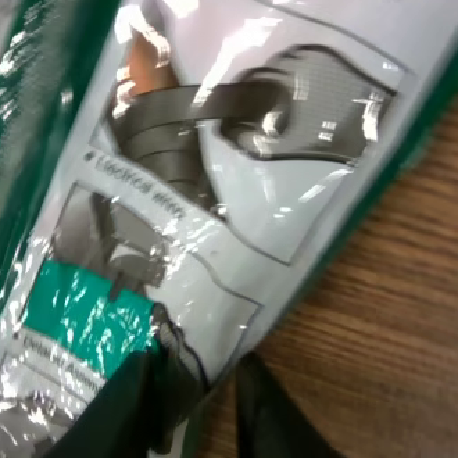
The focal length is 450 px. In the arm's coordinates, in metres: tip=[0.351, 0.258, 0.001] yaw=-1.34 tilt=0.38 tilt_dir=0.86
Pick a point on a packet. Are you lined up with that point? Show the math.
Packet: at (286, 64)
Going straight down, the gripper lands at: (193, 372)
Offset right in the picture ≈ 0.017 m
Offset up in the picture ≈ 0.063 m
Picture right, in the arm's axes = (cos(yaw), sin(yaw)) = (cos(-1.34), sin(-1.34)) = (0.229, -0.973)
Picture up, in the arm's axes = (-sin(yaw), cos(yaw)) = (0.973, 0.229)
Move = offset right × picture right + offset up × picture up = 0.017 × (0.229, -0.973) + 0.063 × (0.973, 0.229) = (0.065, -0.002) m
Goal = tip + move = (0.351, 0.258) + (0.065, -0.002) = (0.416, 0.256) m
Length of the move = √(0.065² + (-0.002)²) = 0.065 m
Lined up (within 0.02 m)? 0.065 ≥ 0.02, so no
